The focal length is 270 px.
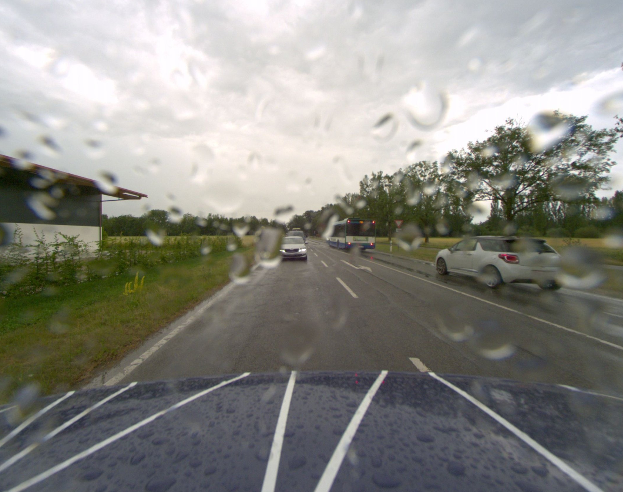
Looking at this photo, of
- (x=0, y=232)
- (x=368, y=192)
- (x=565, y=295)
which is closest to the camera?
(x=565, y=295)

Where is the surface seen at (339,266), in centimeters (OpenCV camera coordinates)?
(130, 100, 1309)

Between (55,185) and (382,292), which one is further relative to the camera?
(55,185)

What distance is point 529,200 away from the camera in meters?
23.1

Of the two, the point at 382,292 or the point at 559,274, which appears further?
the point at 382,292

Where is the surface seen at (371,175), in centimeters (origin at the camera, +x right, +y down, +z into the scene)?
(1099, -1329, 5044)

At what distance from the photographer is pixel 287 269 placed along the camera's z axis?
1261 cm

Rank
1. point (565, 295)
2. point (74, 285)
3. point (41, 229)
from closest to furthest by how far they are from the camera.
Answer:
point (565, 295) < point (74, 285) < point (41, 229)

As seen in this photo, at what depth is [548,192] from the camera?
21.9 meters

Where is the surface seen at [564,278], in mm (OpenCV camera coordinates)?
(5228, 671, 5938)

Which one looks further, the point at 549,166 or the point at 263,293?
the point at 549,166

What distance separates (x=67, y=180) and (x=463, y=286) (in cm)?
3315

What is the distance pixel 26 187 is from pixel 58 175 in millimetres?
5482

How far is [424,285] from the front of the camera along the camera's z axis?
28.1 feet

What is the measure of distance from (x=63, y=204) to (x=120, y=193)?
614cm

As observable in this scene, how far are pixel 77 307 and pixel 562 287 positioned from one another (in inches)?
470

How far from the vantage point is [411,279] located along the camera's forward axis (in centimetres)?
967

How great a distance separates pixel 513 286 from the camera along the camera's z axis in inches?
266

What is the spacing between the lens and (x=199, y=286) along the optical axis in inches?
318

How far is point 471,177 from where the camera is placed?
2396 cm

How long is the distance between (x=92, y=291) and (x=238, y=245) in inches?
1031

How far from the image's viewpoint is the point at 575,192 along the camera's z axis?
1931 centimetres

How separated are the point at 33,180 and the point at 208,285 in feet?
89.7
